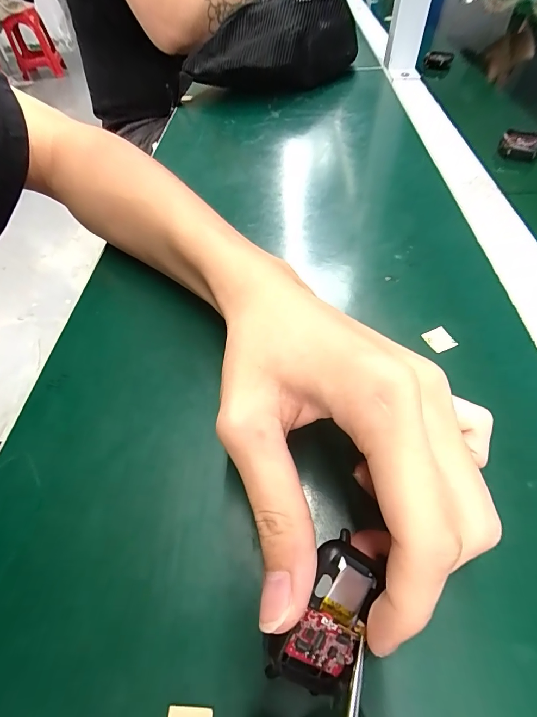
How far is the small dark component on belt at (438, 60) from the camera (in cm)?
50.3
